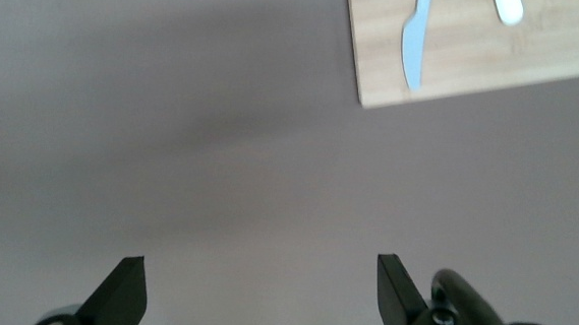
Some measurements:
**Question:** Is the target, the wooden cutting board near (560, 41), left or right of where the fingers are?
**Answer:** Looks like right.

**Question:** Which way in the onboard image, up or down, gets the tool pointing at the wooden cutting board near (560, 41)?
**Answer:** That's a move up.

**Question:** Tell me the along-axis distance from the gripper's tips to the wooden cutting board near (560, 41).
**Answer:** Roughly 10.3 in ahead of the tips.

